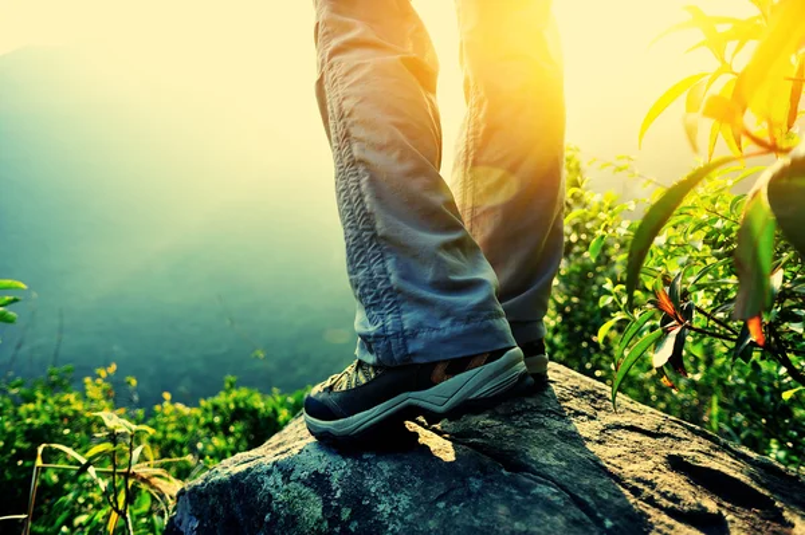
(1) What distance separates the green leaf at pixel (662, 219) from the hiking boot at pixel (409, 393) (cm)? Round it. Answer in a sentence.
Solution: That's roughly 41 centimetres.
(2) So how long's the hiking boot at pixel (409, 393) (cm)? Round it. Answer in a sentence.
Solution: I make the hiking boot at pixel (409, 393) about 28 centimetres.
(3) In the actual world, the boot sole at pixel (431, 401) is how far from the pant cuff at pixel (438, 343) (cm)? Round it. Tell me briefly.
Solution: Roughly 7 centimetres in a straight line.
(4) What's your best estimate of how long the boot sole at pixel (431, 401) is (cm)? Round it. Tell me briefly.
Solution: around 26 centimetres
